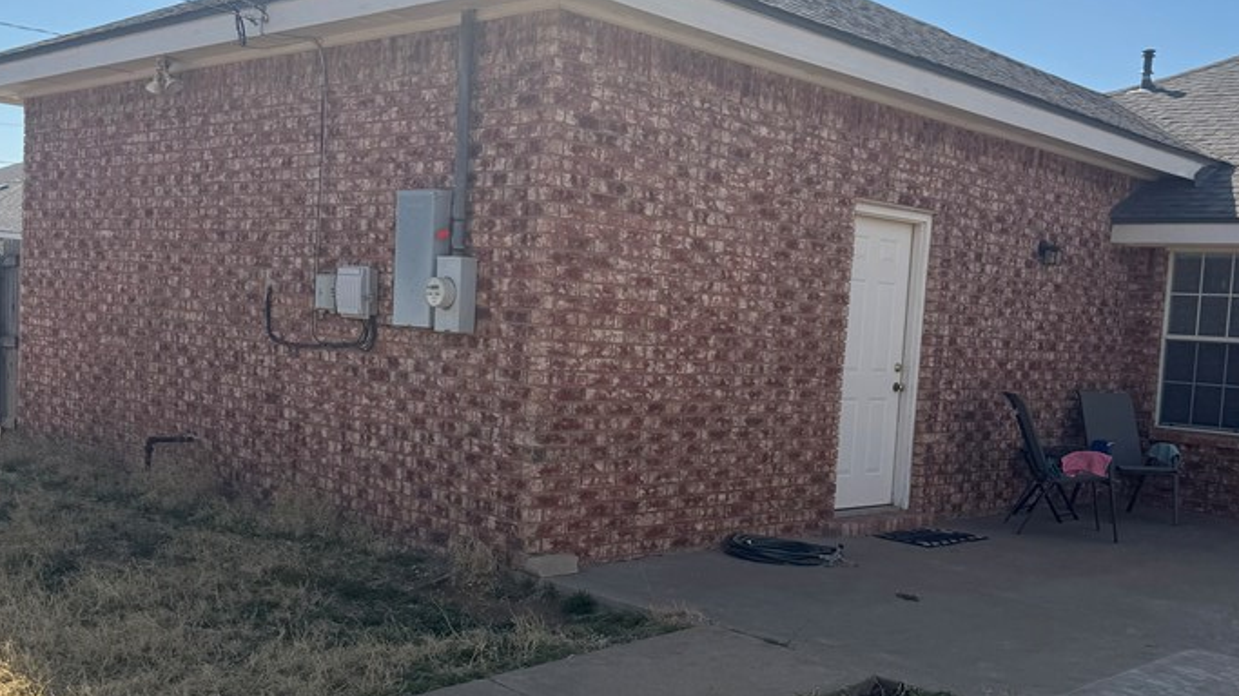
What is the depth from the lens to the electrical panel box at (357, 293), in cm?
872.7
